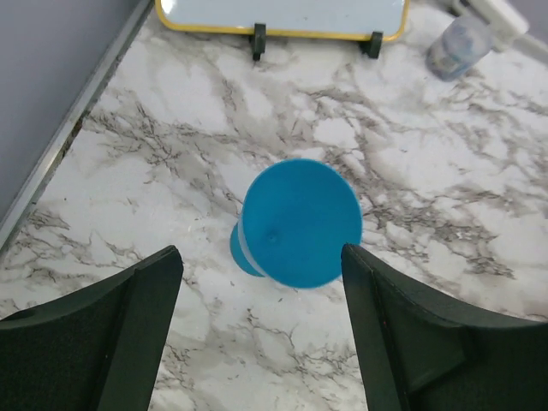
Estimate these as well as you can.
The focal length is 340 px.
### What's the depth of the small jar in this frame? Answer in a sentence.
It's about 407 millimetres away.

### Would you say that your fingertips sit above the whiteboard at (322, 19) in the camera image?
Nope.

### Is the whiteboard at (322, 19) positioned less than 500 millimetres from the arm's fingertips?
yep

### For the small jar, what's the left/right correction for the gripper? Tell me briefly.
From here, 241 millimetres to the right.

